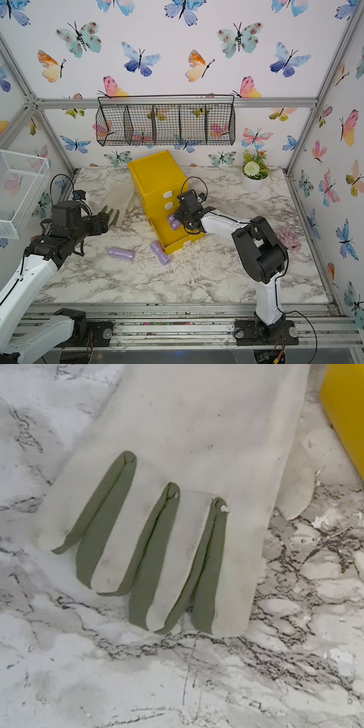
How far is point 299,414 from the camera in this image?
0.361 metres

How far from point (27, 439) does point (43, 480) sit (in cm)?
3.4

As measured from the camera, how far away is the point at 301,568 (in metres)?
0.329

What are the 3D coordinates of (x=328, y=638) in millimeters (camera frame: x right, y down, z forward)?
(93, 54, 312)

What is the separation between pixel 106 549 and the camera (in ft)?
1.060

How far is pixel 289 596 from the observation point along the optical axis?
32.2 cm

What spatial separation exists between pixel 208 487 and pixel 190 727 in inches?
5.57

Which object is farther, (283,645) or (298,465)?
(298,465)

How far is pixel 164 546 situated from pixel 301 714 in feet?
0.412

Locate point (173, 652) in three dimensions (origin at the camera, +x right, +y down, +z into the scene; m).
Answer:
(-0.003, 0.059, 0.310)

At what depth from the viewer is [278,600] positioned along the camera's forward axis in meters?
0.321

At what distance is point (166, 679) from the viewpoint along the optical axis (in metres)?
0.305

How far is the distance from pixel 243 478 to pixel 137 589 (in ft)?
0.325

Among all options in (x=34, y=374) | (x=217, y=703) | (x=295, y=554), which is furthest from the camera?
(x=34, y=374)

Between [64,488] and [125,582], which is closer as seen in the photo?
[125,582]

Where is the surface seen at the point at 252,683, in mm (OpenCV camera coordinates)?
(44, 77, 303)

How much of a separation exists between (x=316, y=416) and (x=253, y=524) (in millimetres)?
106

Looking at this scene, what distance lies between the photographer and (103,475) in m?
0.345

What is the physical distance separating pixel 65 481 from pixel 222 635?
0.463 feet

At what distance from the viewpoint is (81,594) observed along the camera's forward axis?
323mm

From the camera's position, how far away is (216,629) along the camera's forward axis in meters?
0.309

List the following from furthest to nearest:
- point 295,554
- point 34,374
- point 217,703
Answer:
point 34,374 > point 295,554 > point 217,703
